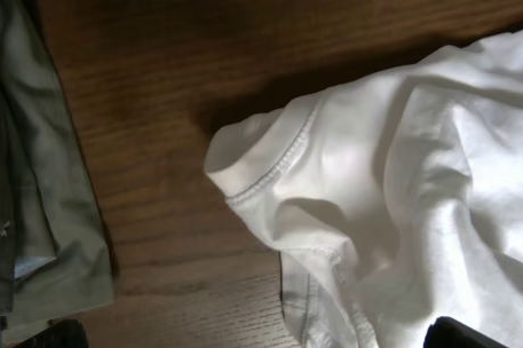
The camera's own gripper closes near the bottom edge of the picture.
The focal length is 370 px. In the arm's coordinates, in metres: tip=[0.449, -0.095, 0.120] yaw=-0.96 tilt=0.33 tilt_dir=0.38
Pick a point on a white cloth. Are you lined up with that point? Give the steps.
White cloth: pixel (424, 182)
Spot straight below the gripper: (240, 234)
Error right in the picture ≈ 0.081 m
Error up in the picture ≈ 0.035 m
Picture right, in the arm's axes = (cos(yaw), sin(yaw)) = (cos(-0.96), sin(-0.96)) = (0.574, -0.819)
Picture up, in the arm's axes = (-sin(yaw), cos(yaw)) = (0.819, 0.574)
Move = error right × picture right + error up × picture up = 0.081 × (0.574, -0.819) + 0.035 × (0.819, 0.574) = (0.075, -0.046) m
Goal = tip + move = (0.449, -0.095) + (0.075, -0.046) = (0.524, -0.141) m
Length of the move = √(0.075² + (-0.046)²) = 0.088 m
Lined up (within 0.02 m)? 0.088 ≥ 0.02, so no
